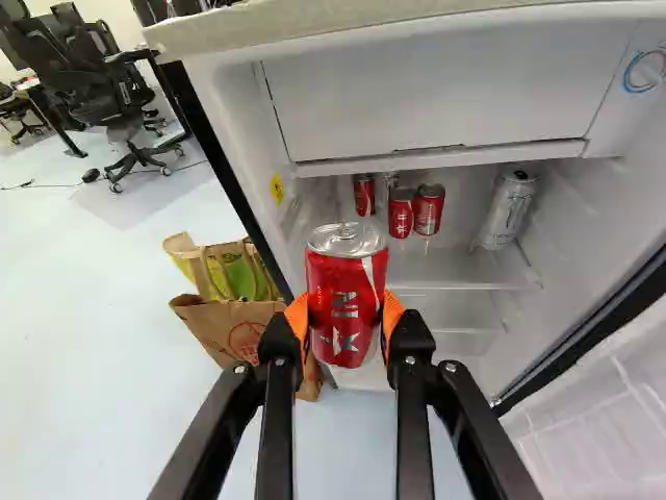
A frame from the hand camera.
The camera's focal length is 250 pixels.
Between the red can at (401,218) and the leaning silver can at (509,208), which would max() with key set to pixel x return, the leaning silver can at (509,208) or the red can at (401,218)?
(a) the leaning silver can (b) the red can
a
If the red can at (401,218) and the leaning silver can at (509,208) swapped places, would the red can at (401,218) end up farther left in the picture?
(a) yes (b) no
b
